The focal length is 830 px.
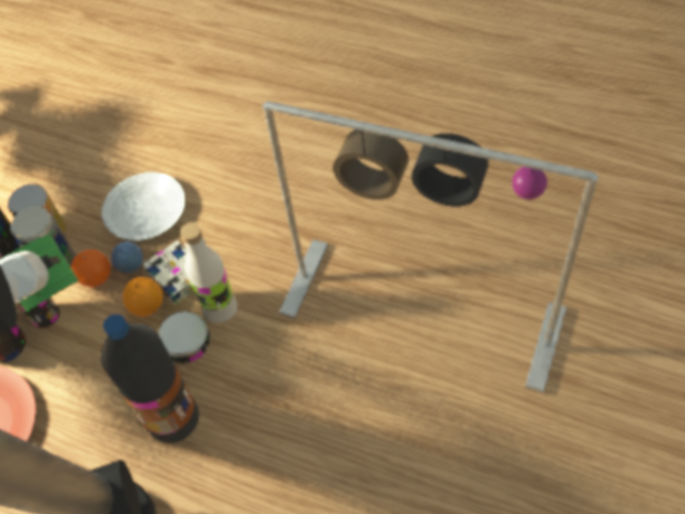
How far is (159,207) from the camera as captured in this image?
156.5cm

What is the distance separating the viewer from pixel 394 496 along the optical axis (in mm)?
1229

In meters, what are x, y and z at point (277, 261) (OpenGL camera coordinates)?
(-0.118, -0.009, -1.480)

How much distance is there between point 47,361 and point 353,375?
0.528 meters

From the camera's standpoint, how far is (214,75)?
1.760 m

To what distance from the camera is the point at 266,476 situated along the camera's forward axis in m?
1.260

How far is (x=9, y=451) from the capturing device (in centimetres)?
76.7

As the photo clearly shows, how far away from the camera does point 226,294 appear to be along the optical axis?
1368mm

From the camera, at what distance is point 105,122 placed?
67.25 inches

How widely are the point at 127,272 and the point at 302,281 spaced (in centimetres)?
31.7

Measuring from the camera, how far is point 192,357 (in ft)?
4.478

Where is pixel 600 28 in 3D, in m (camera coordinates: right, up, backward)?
(0.537, 0.476, -1.745)
